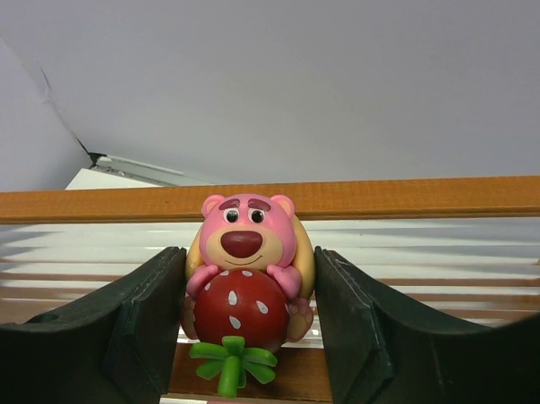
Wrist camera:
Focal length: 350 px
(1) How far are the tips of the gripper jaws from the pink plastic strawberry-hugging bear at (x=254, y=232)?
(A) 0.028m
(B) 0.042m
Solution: A
